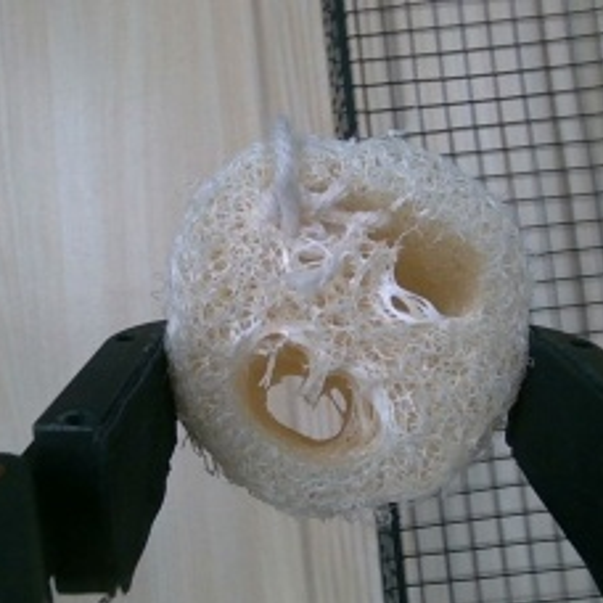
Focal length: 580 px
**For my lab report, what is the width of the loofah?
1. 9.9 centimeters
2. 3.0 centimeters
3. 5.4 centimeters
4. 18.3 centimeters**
3. 5.4 centimeters

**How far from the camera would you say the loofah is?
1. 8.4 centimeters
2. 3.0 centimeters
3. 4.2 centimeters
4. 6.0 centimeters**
1. 8.4 centimeters

